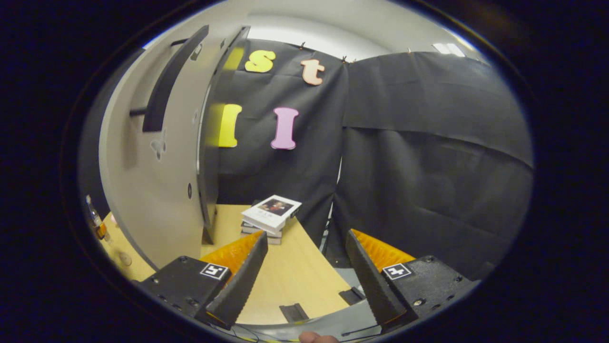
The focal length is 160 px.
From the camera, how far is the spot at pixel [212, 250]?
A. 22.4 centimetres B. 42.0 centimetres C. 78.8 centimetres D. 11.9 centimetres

B

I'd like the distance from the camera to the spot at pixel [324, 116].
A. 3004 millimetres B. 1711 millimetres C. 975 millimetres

C

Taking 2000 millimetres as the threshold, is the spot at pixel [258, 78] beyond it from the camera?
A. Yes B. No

B

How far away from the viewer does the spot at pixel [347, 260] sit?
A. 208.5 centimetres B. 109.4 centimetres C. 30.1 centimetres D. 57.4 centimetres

B

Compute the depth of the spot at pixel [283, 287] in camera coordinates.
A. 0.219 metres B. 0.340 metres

B

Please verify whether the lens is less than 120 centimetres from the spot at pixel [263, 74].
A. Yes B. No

A

